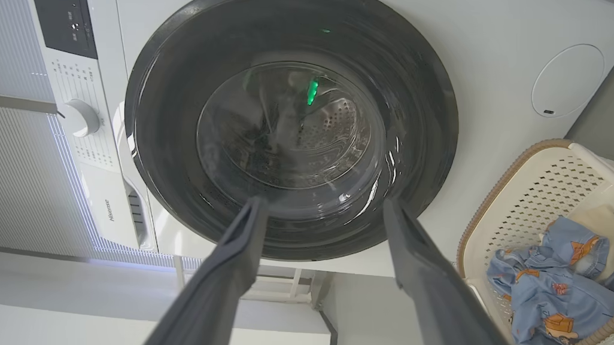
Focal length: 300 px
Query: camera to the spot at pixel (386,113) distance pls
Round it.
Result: 39 centimetres
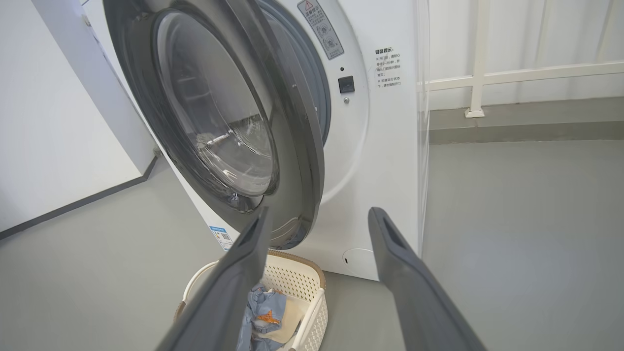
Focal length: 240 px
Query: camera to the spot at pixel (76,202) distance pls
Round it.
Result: 141 centimetres
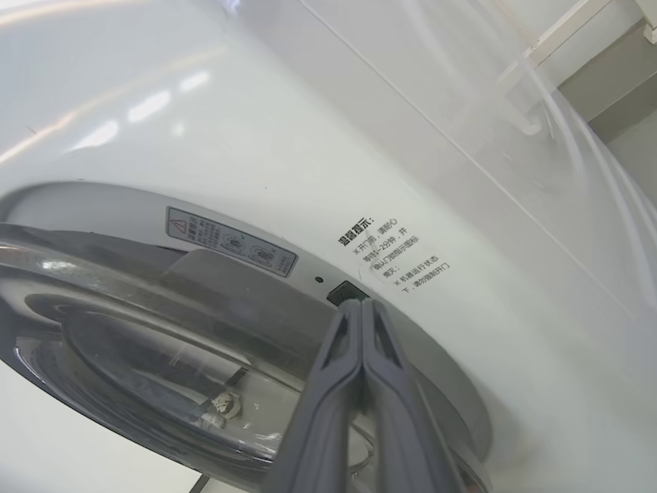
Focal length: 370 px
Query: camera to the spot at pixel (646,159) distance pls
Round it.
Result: 61 centimetres
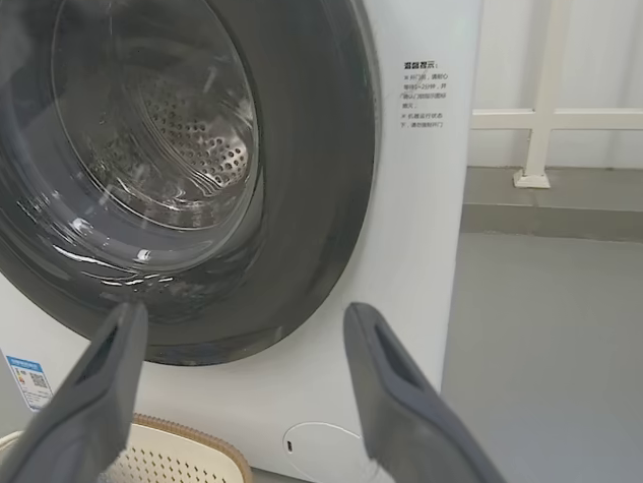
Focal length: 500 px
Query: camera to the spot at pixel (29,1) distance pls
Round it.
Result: 39 centimetres
